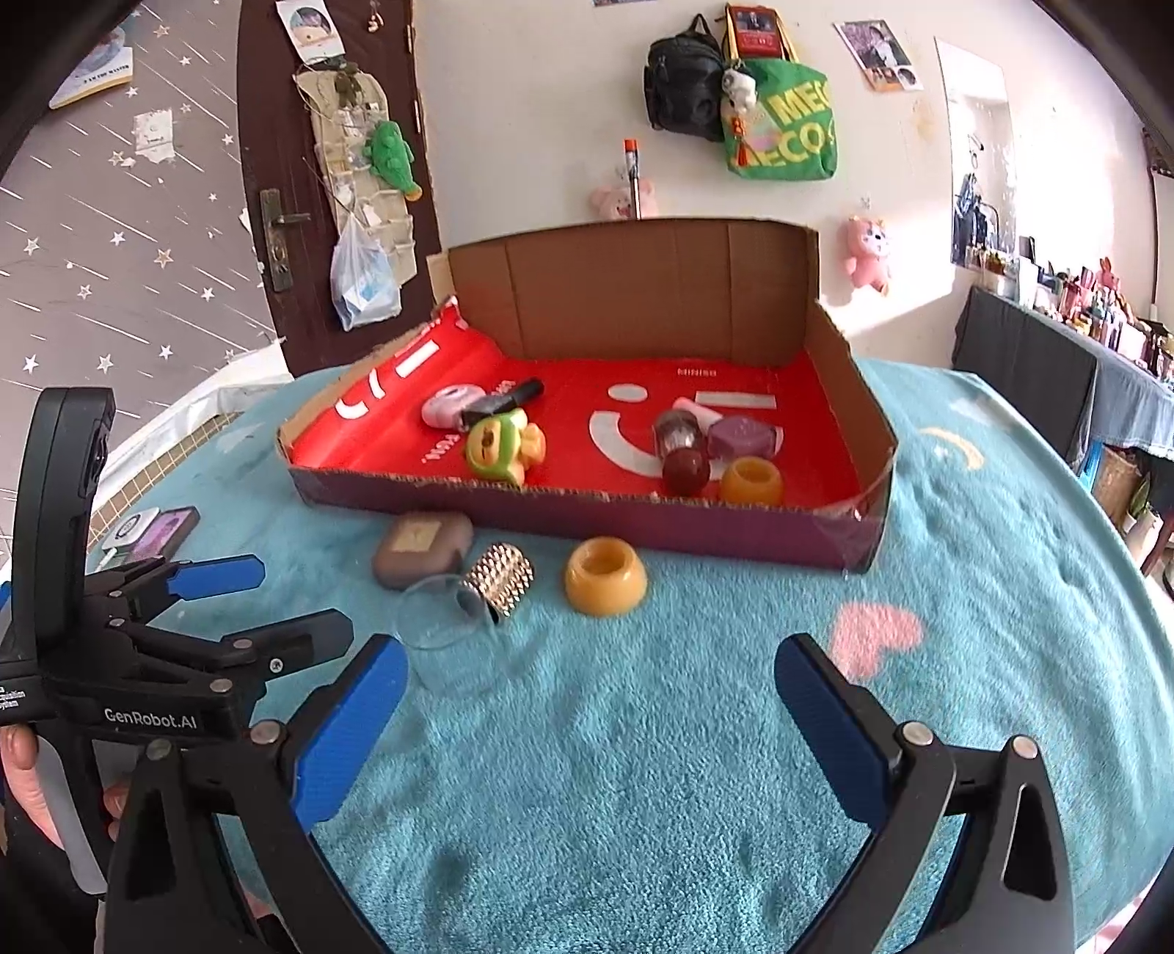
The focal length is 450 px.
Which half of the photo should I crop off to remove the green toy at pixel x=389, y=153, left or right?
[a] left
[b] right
a
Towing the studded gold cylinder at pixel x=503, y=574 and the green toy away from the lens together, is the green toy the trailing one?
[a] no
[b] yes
a
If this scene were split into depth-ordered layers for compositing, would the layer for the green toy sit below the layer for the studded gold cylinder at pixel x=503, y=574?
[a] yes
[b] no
a
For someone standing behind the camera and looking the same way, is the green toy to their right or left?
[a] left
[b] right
a
